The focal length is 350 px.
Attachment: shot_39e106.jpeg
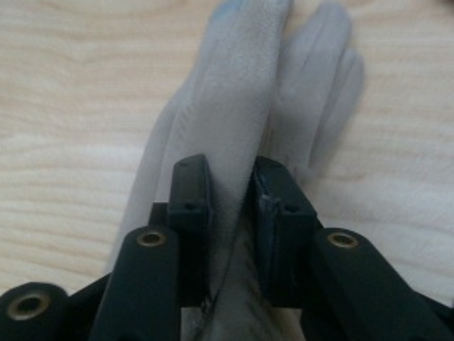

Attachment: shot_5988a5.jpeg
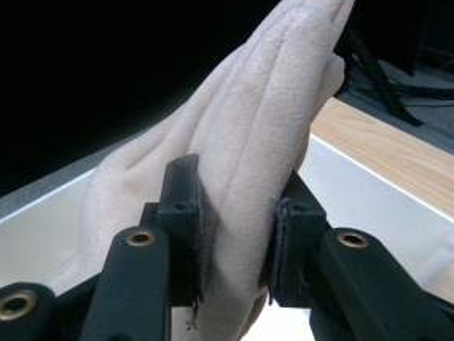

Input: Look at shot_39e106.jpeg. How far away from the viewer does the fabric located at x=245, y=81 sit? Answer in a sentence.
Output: It's about 10.6 centimetres away.
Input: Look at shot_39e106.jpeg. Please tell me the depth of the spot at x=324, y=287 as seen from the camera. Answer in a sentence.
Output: Its depth is about 6.3 centimetres.
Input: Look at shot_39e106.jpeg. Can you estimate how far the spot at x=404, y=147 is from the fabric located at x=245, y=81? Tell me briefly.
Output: ~6.7 centimetres
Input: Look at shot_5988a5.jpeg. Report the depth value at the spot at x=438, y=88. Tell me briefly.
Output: 143.5 centimetres, roughly.
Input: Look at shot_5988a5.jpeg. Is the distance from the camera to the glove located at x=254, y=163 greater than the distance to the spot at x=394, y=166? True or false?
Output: False
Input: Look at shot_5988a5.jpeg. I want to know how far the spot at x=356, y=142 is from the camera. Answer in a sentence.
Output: It's about 45.6 centimetres away.
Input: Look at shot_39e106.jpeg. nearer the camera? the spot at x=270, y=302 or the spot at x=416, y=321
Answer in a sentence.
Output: The spot at x=416, y=321 is nearer.
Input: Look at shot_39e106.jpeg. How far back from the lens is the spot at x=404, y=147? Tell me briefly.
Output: Close to 13.4 centimetres.
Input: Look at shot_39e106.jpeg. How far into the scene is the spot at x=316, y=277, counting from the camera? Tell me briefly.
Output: Close to 6.9 centimetres.
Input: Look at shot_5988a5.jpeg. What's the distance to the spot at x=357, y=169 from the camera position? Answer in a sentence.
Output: I'd say 23.9 centimetres.
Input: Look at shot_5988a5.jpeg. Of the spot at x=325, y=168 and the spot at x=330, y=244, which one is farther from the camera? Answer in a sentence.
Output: I think the spot at x=325, y=168.
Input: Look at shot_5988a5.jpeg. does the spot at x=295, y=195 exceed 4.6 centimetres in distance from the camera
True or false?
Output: True
